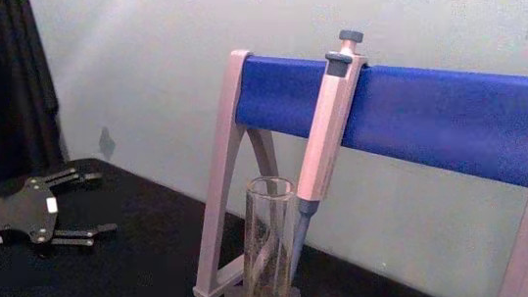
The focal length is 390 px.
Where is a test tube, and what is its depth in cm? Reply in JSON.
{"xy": [269, 220], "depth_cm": 12.1}
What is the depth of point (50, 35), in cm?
85.4
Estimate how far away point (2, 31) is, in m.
0.84
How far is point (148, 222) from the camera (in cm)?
61.8
